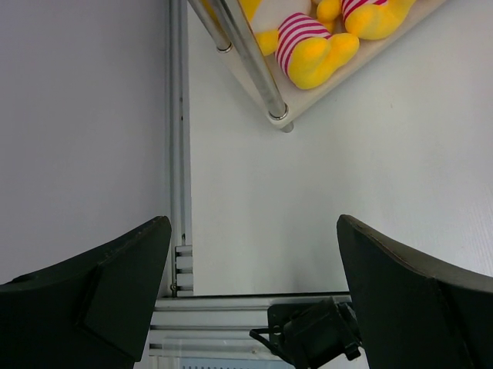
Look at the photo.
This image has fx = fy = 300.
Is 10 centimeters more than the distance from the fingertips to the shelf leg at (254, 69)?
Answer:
nope
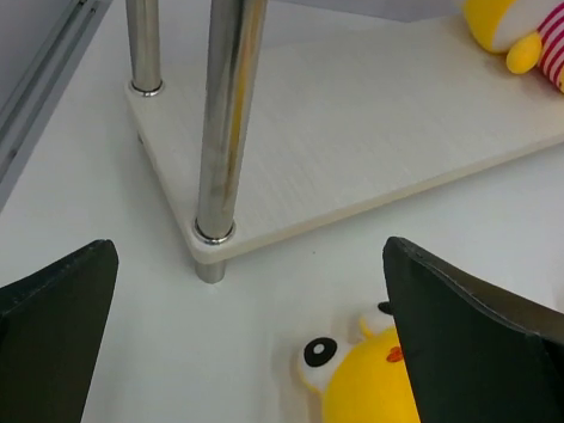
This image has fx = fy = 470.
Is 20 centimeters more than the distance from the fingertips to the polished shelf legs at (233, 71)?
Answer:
yep
